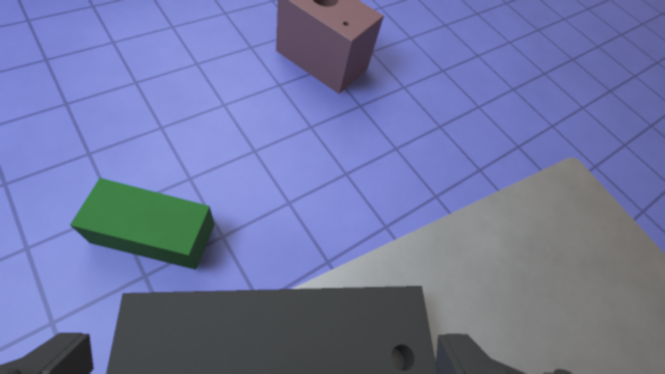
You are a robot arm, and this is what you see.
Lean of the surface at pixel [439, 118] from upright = 90 degrees
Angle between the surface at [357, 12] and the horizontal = 0 degrees
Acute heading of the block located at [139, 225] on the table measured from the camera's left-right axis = 12 degrees
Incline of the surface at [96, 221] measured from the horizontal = 0 degrees
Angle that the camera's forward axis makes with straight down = 31 degrees
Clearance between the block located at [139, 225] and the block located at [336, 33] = 16 centimetres
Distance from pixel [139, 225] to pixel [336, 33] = 20 centimetres
